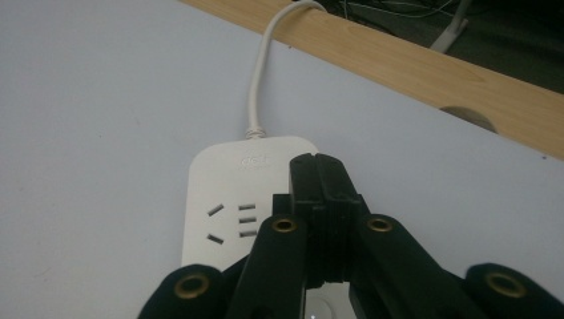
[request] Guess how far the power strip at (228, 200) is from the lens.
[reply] 135 millimetres
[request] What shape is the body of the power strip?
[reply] It looks like a rectangle with rounded corners.
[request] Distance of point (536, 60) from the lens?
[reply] 1304 millimetres
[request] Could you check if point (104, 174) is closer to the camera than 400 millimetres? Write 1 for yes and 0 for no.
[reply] 1
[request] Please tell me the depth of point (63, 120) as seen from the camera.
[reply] 211 millimetres
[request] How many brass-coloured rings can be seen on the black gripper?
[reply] Four rings
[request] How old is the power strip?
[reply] Can't tell from the photo
